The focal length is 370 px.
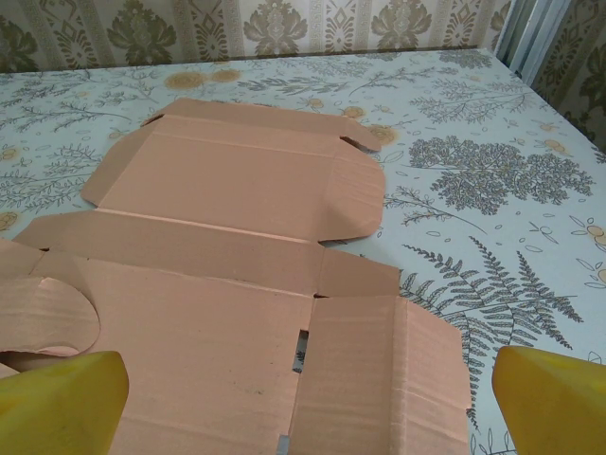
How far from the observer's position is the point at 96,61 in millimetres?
399

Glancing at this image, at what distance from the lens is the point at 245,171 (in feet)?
0.839

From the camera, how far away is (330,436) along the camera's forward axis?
0.458ft

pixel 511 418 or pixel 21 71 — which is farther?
pixel 21 71

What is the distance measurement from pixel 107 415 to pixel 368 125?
0.928 ft

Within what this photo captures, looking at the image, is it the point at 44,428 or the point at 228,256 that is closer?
the point at 44,428

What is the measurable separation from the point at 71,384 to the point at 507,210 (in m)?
0.255

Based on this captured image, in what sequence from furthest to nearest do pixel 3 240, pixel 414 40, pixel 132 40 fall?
pixel 414 40 → pixel 132 40 → pixel 3 240

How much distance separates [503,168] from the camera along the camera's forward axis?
10.94 inches

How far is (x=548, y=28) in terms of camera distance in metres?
0.400

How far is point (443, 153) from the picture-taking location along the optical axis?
11.45 inches

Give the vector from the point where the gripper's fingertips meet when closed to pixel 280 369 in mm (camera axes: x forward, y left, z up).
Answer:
(69, 12, -27)

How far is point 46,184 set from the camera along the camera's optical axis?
0.263 m

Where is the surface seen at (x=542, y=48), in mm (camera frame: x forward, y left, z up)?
(413, -267, 201)

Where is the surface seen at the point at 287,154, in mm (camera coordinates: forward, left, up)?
(271, 13, 53)

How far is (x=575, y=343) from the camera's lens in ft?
0.602

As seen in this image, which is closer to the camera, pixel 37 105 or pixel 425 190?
pixel 425 190

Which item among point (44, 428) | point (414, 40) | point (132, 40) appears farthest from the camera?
point (414, 40)

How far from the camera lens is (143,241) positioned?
20.5cm

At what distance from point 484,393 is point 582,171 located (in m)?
0.206

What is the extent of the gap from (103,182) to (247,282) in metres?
0.136

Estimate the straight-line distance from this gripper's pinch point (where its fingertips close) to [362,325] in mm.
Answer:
77

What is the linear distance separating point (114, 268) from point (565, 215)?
28.0 cm

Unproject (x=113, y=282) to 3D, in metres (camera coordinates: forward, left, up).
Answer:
(0.187, 0.098, -0.028)

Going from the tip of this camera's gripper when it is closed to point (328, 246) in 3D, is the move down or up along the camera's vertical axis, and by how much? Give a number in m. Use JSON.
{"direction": "up", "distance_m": 0.024}

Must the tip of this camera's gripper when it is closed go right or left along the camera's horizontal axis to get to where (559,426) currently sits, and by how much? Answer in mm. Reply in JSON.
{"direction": "right", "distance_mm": 48}

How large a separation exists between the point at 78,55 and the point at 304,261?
370 mm
